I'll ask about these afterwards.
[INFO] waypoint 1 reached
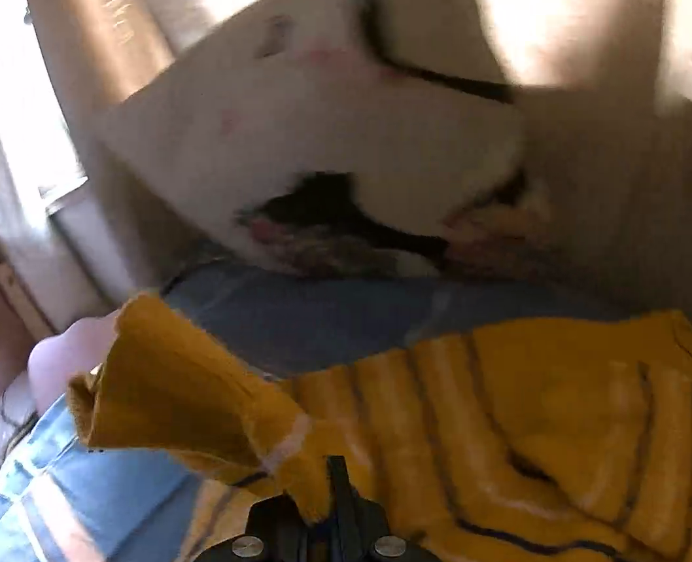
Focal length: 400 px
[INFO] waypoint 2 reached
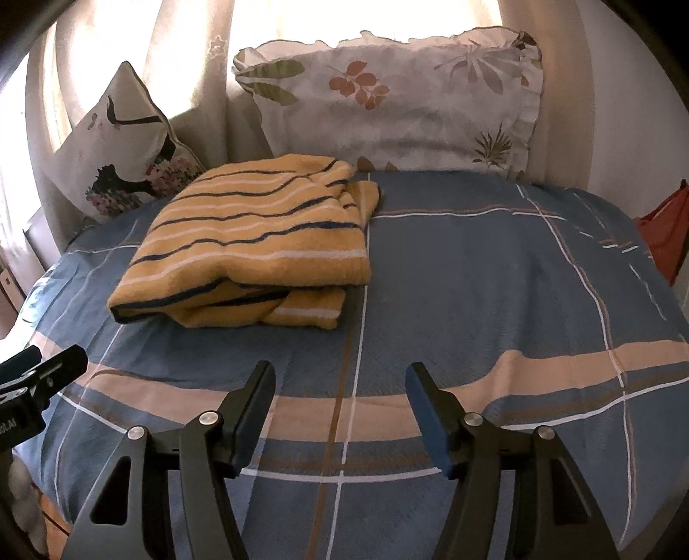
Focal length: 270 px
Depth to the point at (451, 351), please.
roughly 5.9 in
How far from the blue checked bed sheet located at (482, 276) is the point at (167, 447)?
roughly 8.7 in
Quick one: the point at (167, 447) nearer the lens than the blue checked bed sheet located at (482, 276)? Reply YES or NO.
YES
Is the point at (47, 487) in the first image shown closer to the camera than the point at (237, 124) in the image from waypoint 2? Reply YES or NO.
YES
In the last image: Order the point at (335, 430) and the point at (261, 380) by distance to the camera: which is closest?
the point at (261, 380)
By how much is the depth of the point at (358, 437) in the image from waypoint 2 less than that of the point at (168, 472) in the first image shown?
4.9 in
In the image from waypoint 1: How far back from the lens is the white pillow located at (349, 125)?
roughly 9.4 in
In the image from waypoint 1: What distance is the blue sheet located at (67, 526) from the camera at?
roughly 8.3 in
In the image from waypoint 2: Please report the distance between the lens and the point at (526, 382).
roughly 4.7 in
